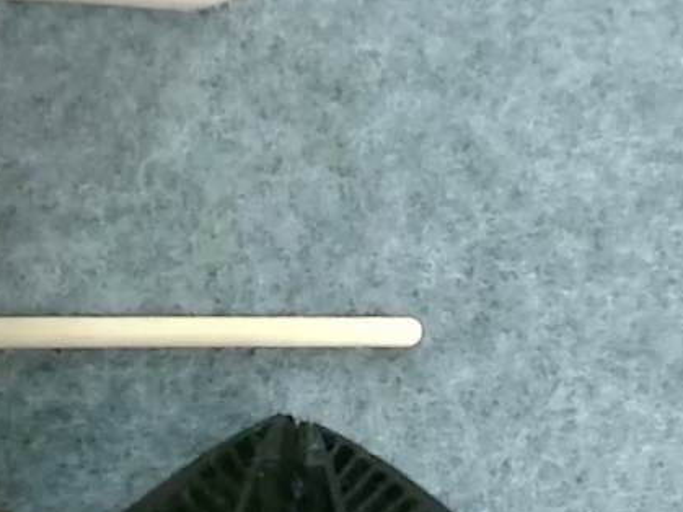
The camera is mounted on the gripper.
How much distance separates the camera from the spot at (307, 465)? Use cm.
The camera is 11.0 centimetres from the spot at (307, 465).
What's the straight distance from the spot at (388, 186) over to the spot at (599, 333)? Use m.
Approximately 0.051 metres.
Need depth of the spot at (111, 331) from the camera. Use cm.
Roughly 13.5 centimetres.
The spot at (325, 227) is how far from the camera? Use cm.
That's 14.5 centimetres.
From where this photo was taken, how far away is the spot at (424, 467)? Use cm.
It's about 13.7 centimetres away.
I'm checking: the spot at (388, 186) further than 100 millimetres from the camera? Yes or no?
yes
